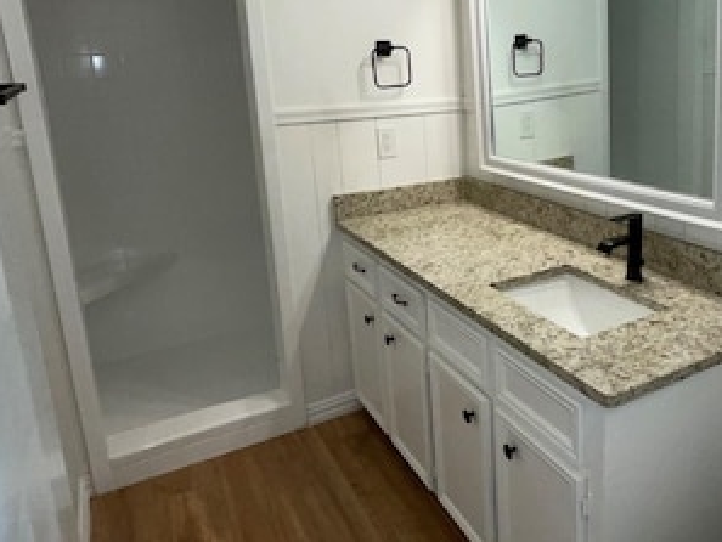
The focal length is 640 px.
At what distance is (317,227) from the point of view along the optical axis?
240cm

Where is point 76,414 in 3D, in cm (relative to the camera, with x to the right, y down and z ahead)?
(-84, 43, 232)

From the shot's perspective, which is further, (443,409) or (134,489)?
(134,489)

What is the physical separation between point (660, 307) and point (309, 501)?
4.31ft

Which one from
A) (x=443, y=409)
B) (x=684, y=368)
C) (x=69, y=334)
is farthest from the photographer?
(x=69, y=334)

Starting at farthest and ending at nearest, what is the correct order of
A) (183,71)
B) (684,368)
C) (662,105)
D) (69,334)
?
(183,71) > (69,334) > (662,105) > (684,368)

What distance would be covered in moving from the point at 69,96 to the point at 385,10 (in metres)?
1.68

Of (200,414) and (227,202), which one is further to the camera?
(227,202)

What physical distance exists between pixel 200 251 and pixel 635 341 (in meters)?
2.68

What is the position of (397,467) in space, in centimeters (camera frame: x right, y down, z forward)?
(16, 66, 230)

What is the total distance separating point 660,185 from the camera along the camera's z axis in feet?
5.04

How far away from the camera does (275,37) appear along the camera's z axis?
7.04 ft

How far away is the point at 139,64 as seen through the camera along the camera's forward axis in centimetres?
323

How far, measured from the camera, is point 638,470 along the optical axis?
1218mm

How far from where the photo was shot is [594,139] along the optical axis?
5.78 ft

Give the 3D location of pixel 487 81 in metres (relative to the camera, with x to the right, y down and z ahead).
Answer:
(0.46, -0.68, 2.18)

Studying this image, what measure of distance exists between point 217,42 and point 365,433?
2037 millimetres

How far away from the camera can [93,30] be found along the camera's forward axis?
3139 mm

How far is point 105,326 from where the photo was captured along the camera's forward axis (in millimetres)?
3395

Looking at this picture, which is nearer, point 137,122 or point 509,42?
point 509,42

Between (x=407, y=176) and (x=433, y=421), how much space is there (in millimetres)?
965

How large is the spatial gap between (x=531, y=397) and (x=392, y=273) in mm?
742

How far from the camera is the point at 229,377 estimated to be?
301 centimetres
